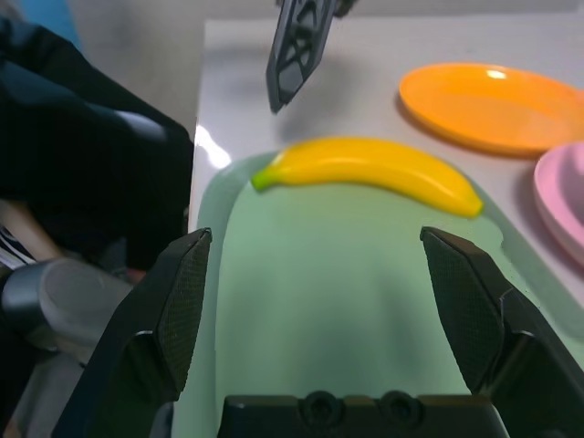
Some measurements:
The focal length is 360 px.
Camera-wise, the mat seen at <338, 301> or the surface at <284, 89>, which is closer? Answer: mat seen at <338, 301>
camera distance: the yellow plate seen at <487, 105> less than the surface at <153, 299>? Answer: no
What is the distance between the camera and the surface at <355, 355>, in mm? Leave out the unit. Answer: 179
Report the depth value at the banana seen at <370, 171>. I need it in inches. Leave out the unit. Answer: 10.5
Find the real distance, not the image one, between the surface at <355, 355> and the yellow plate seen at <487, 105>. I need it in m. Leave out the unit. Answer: 0.331
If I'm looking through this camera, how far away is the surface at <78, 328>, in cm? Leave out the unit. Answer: 36.6
